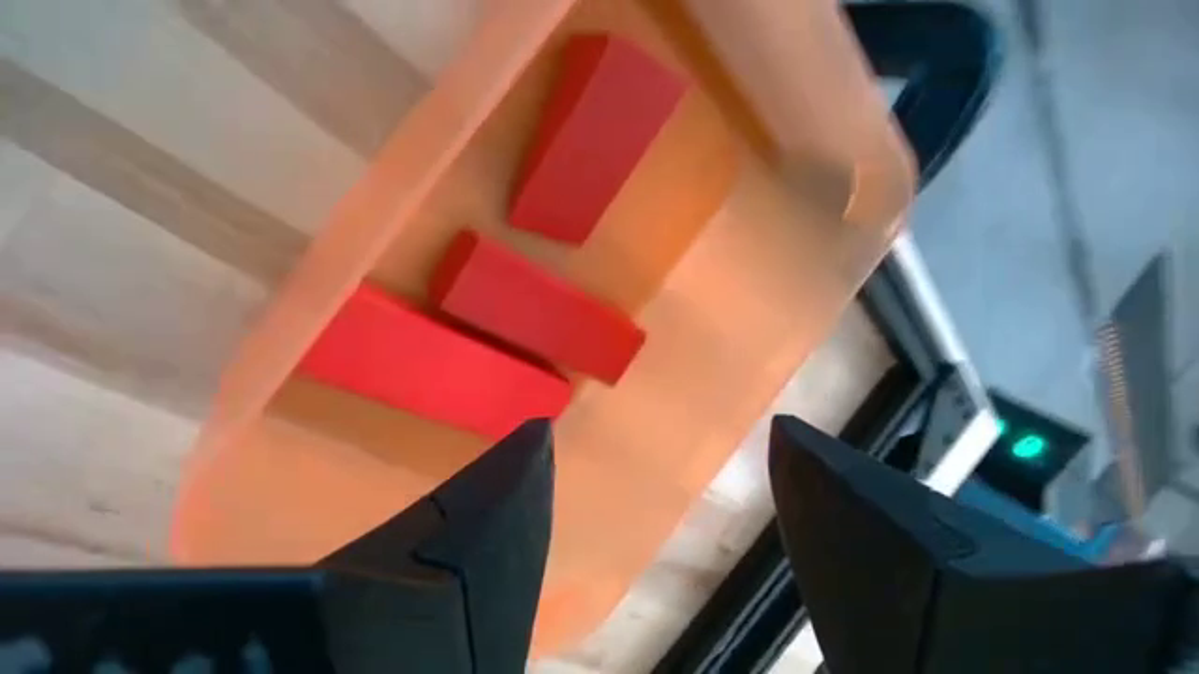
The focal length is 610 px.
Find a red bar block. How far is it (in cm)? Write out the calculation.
Location: (619, 92)
Edge pixels: (564, 240), (634, 46)
Apparent span = √((634 - 564)² + (240 - 46)²) = 206 px
Physical span ≈ 6.1 cm
Depth = focal length × physical span / apparent span = 610 × 6.1 / 206 = 18.1 cm
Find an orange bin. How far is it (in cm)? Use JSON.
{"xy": [735, 249], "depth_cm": 23.5}
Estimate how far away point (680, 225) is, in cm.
22.9
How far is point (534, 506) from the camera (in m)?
0.087
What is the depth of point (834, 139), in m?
0.191
